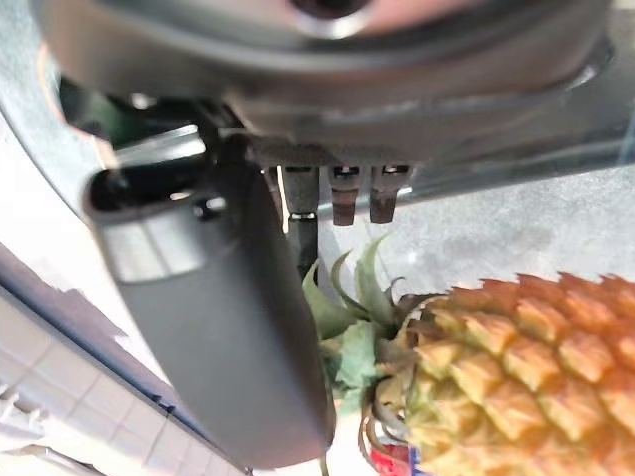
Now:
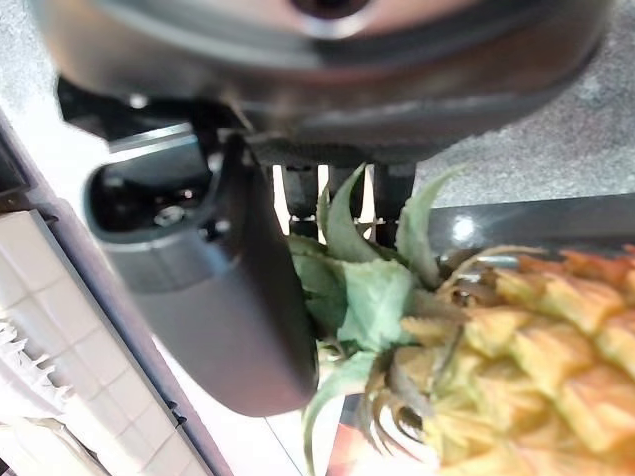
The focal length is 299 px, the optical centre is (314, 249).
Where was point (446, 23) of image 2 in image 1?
on the gripper
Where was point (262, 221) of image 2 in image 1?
on the gripper
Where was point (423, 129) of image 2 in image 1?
on the gripper
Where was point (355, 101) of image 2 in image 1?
on the gripper
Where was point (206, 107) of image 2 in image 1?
on the gripper
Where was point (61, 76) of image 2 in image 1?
on the gripper
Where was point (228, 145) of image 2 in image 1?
on the gripper
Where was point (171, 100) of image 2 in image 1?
on the gripper
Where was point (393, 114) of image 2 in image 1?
on the gripper
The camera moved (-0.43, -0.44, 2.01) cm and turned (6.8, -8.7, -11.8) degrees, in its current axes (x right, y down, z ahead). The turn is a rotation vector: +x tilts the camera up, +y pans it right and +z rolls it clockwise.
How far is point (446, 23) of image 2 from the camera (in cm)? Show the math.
Same point in image 1: it moves with the camera, so can't triangulate
Depth ≈ 4.2 cm
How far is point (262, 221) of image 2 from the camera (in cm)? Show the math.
Same point in image 1: it moves with the camera, so can't triangulate
Depth ≈ 6.1 cm
